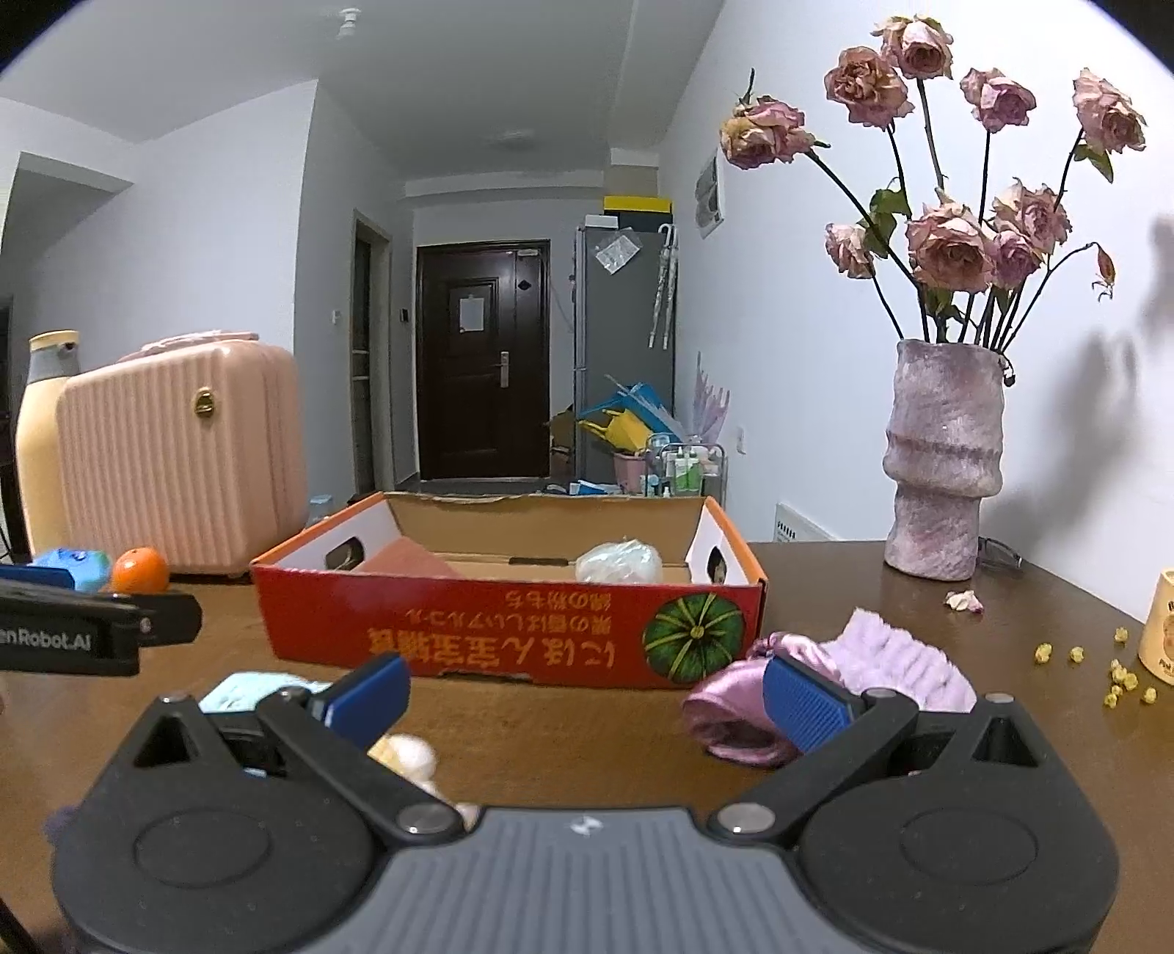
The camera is 0.178 m above the table.
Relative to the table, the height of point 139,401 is 0.197 m.
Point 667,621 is 0.049 m above the table.
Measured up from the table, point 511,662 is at 0.017 m.
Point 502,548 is 0.020 m above the table.
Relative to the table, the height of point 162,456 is 0.138 m.
